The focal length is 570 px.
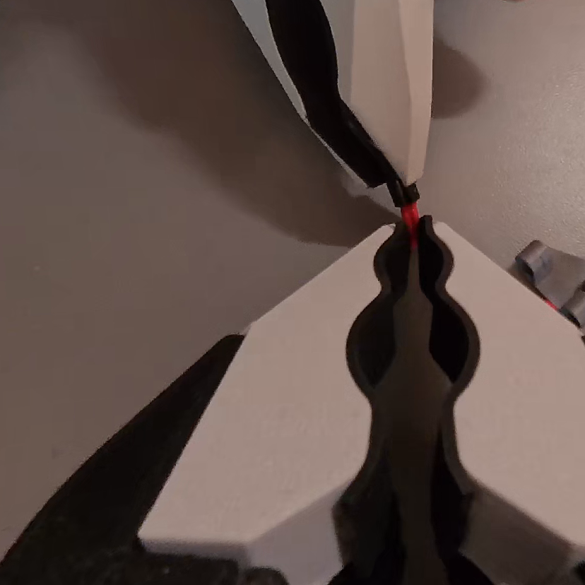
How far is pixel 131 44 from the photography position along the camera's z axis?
0.595 feet

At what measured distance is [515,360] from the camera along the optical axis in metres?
0.084

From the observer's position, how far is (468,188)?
15.3 centimetres

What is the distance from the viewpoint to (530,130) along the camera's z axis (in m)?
0.152

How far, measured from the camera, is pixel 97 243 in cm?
17.2

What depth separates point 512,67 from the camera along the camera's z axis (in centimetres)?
15.6
